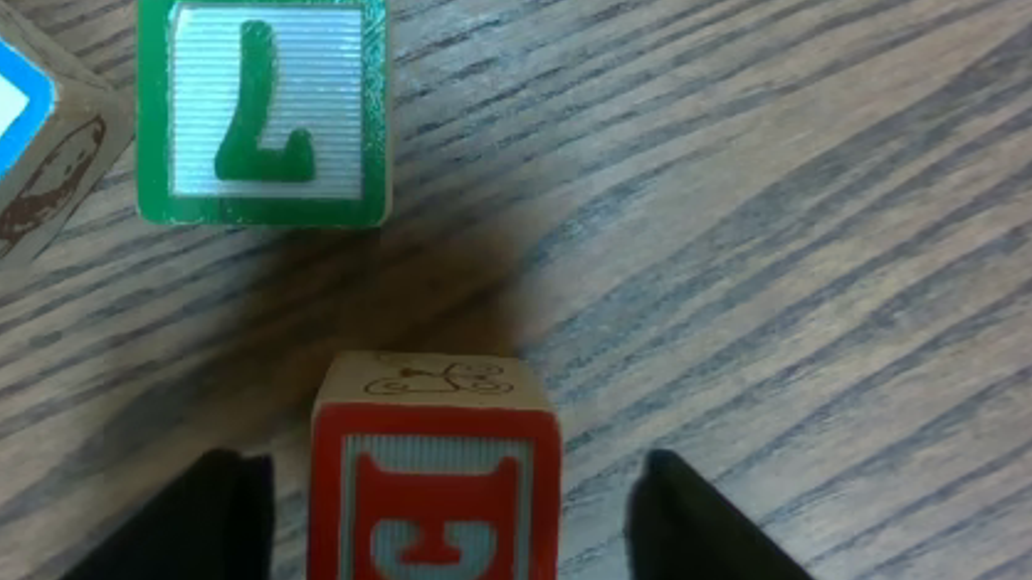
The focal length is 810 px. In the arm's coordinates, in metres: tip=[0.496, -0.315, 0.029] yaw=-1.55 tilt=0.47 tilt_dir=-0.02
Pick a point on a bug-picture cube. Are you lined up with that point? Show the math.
Bug-picture cube: at (433, 428)
Where the gripper would land: (414, 494)
Gap right in the image: about 0.002 m
Gap up in the image: about 0.008 m
Image right, in the arm's axes = (cos(yaw), sin(yaw)) = (cos(-1.55), sin(-1.55)) = (0.021, -1.000)
Image up, in the arm's axes = (-sin(yaw), cos(yaw)) = (1.000, 0.021)
Move = gap right * image right + gap up * image up = 0.002 * (0.021, -1.000) + 0.008 * (1.000, 0.021) = (0.008, -0.002) m
New position = tip + move = (0.496, -0.315) + (0.008, -0.002) = (0.504, -0.317) m
Distance to move = sqrt(0.008^2 + (-0.002)^2) = 0.008 m
Lined up (within 0.02 m)? 0.008 < 0.02, so yes
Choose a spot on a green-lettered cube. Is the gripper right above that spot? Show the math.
Green-lettered cube: at (262, 146)
Where the gripper would land: (414, 494)
Gap right in the image: about -0.018 m
Gap up in the image: about 0.041 m
Image right, in the arm's axes = (cos(yaw), sin(yaw)) = (cos(-1.55), sin(-1.55)) = (0.021, -1.000)
Image up, in the arm's axes = (-sin(yaw), cos(yaw)) = (1.000, 0.021)
Move = gap right * image right + gap up * image up = -0.018 * (0.021, -1.000) + 0.041 * (1.000, 0.021) = (0.041, 0.019) m
New position = tip + move = (0.496, -0.315) + (0.041, 0.019) = (0.537, -0.296) m
Distance to move = sqrt(0.041^2 + 0.019^2) = 0.045 m
Lined up (within 0.02 m)? 0.045 >= 0.02, so no
